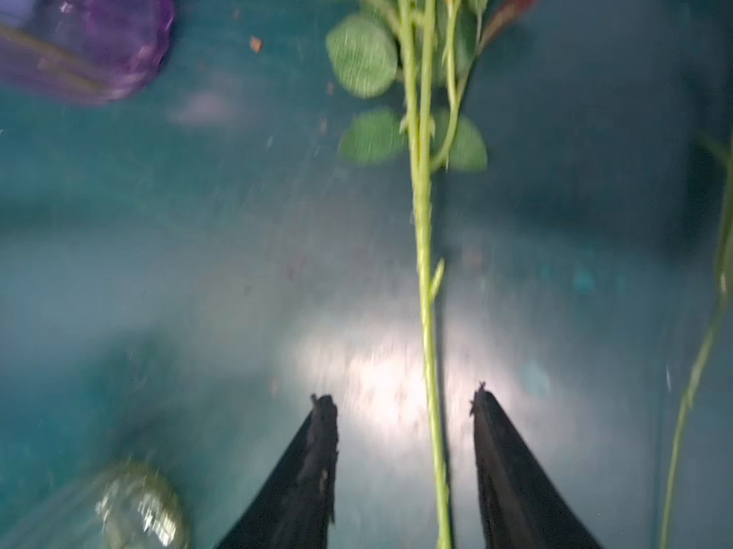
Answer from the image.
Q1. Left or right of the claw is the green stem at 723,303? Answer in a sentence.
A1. For the green stem at 723,303, it's right.

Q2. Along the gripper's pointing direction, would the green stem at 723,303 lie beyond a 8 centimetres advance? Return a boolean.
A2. False

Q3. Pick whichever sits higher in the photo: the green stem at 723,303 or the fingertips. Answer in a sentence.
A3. In the photo, the green stem at 723,303 appears higher than the fingertips.

